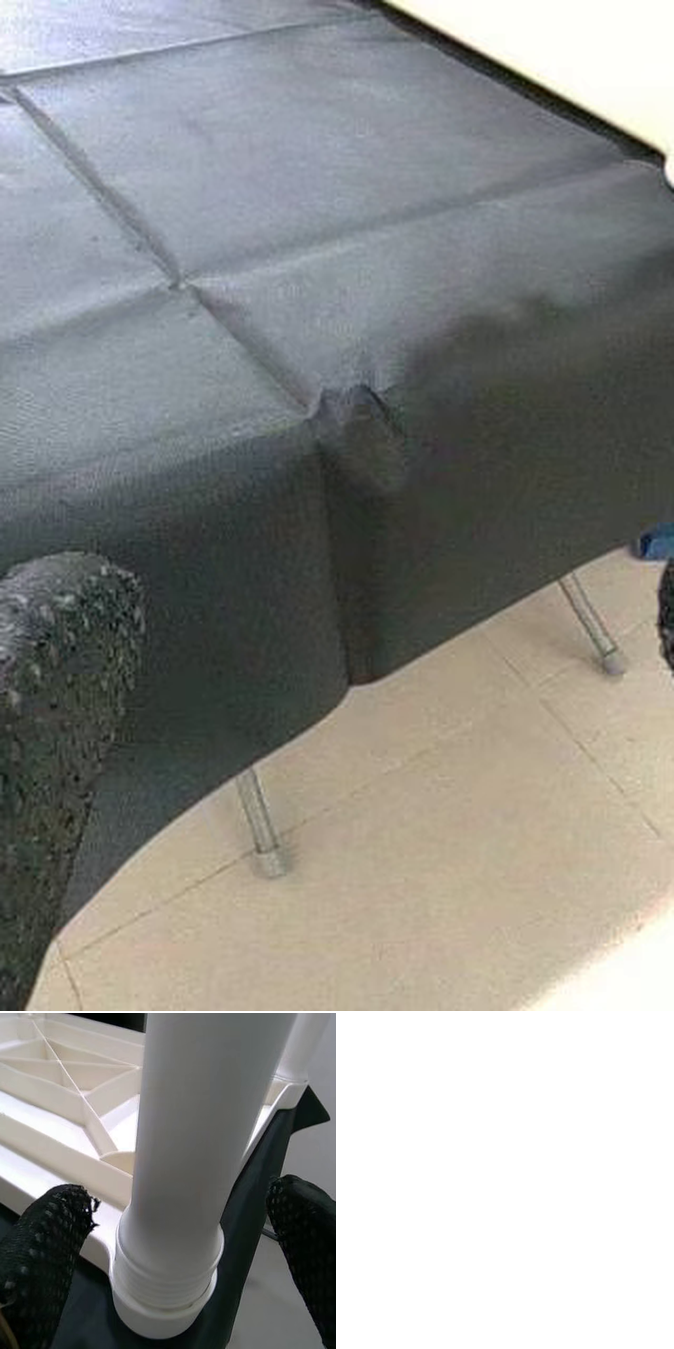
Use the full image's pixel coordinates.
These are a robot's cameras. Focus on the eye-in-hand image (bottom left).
In this photo, of the spot at <197, 1100> and the spot at <123, 1252>, the more distant one is the spot at <123, 1252>.
Checking the spot at <10, 1144> against the white plastic table leg at pixel <207, 1132>, the one with less depth is the white plastic table leg at pixel <207, 1132>.
The spot at <204, 1181> is farther from the camera than the spot at <201, 1045> by 23 millimetres.
The actual distance between the spot at <197, 1100> and the white plastic table leg at pixel <207, 1132> is close to 10 millimetres.
The estimated depth of the spot at <166, 1135> from the camera is 76 millimetres.
The spot at <201, 1045> lies at a distance from the spot at <169, 1169> of about 33 millimetres.
Seen from the camera, the spot at <169, 1169> lies at a depth of 82 millimetres.
